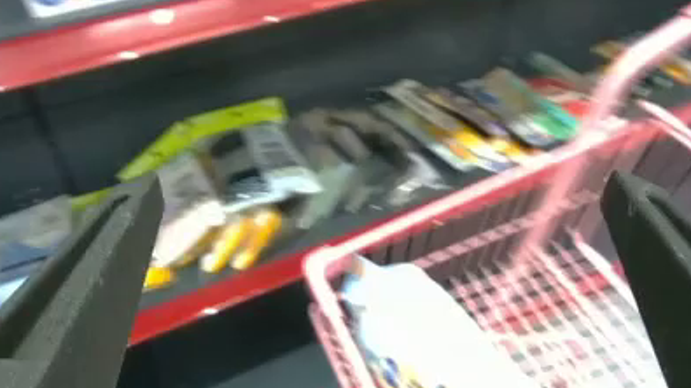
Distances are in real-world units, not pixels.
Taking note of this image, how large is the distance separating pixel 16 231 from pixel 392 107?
2.242 ft

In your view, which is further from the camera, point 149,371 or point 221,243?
point 149,371

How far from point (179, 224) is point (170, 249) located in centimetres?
3.9

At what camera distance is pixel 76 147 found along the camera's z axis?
3.128 feet

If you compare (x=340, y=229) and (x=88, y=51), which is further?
(x=340, y=229)

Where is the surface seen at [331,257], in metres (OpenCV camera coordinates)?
(-0.015, 0.067, 0.583)

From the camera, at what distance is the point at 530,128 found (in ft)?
3.498

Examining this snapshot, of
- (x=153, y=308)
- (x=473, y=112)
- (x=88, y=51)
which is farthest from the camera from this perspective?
(x=473, y=112)

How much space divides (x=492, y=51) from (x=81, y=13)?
89.8 centimetres

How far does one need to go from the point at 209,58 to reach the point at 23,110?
0.299m

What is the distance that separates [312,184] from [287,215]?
65 millimetres

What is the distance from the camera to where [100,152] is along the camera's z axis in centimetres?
97.9

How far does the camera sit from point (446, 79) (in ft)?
4.021

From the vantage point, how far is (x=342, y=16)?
39.92 inches

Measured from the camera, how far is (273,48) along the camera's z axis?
0.999 meters

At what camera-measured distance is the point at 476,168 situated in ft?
3.275

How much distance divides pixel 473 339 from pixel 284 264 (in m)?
0.405

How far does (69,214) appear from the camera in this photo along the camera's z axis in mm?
911

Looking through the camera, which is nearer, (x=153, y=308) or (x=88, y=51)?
(x=88, y=51)

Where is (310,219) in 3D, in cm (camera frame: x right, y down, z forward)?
(-5.5, 4.1, 88.5)

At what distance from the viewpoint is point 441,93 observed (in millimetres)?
1136

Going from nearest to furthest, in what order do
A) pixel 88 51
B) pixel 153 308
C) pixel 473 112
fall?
1. pixel 88 51
2. pixel 153 308
3. pixel 473 112

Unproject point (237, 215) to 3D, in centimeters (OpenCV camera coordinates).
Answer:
(-16.1, 3.4, 84.4)
